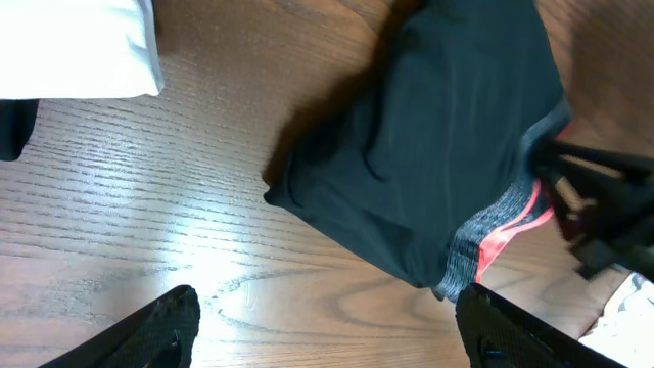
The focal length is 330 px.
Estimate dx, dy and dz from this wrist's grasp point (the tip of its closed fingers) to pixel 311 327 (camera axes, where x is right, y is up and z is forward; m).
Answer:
(-0.017, -0.102, 0.219)

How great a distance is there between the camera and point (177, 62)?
183 mm

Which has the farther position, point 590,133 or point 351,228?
point 590,133

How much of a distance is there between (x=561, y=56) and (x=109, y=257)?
0.39 metres

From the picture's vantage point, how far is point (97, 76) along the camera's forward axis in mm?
123

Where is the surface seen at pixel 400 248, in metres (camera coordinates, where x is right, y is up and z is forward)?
(0.057, -0.052, 0.271)

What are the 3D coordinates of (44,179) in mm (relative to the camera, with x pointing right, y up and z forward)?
(-159, 3, 183)

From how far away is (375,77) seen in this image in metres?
0.23

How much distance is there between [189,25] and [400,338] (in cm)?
36.4

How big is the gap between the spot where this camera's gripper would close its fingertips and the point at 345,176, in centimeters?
13.6

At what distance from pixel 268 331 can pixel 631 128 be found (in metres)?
0.45

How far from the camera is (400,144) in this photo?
233 mm

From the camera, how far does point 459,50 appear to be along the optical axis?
0.23 m

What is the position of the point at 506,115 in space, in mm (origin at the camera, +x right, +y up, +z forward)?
(144, 57, 269)

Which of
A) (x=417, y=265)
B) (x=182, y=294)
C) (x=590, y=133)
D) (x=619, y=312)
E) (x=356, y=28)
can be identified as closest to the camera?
(x=182, y=294)

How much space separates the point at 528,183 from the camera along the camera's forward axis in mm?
301

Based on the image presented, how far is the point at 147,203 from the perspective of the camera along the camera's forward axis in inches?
8.26

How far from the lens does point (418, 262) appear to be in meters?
0.28

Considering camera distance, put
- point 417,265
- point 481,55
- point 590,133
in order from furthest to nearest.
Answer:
point 590,133
point 417,265
point 481,55

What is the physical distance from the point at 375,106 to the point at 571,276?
44.4cm

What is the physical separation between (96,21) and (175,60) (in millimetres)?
72

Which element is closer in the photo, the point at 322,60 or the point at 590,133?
the point at 322,60

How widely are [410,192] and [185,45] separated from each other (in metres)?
0.18

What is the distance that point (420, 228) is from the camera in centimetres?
27.3

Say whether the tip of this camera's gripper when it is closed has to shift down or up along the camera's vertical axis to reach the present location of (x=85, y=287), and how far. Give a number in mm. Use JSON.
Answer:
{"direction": "down", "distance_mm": 34}

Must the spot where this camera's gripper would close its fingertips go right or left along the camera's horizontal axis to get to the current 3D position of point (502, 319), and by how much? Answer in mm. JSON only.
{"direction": "right", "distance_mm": 39}

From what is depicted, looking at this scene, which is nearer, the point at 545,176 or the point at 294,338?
the point at 545,176
